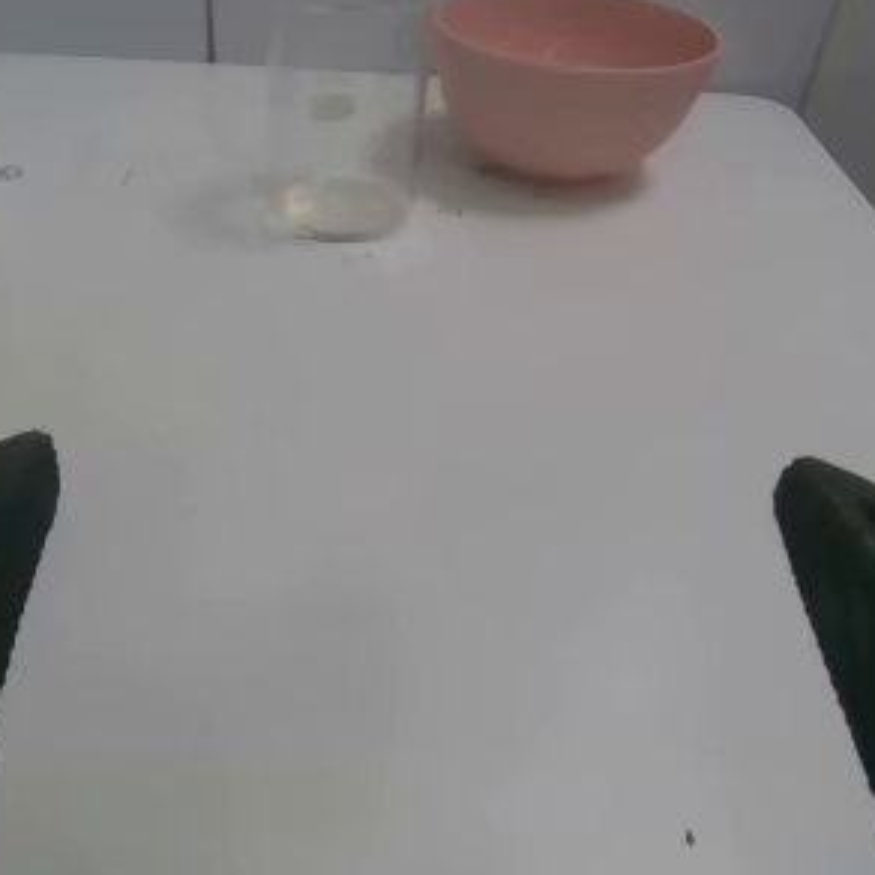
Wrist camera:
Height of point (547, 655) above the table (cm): 0.0
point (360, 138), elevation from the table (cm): 3.2
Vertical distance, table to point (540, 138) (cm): 3.5
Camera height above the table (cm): 22.1
